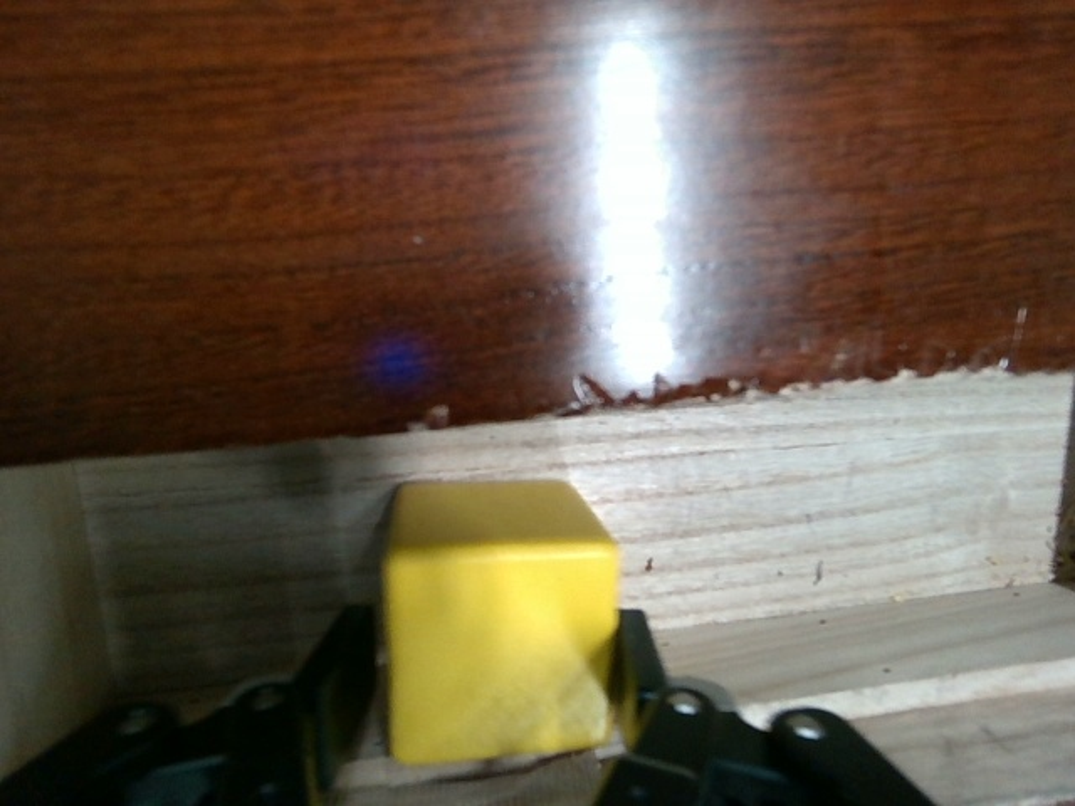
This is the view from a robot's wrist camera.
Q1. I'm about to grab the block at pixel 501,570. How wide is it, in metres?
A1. 0.048 m, roughly.

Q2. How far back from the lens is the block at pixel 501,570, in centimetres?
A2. Roughly 13.3 cm from the viewpoint.

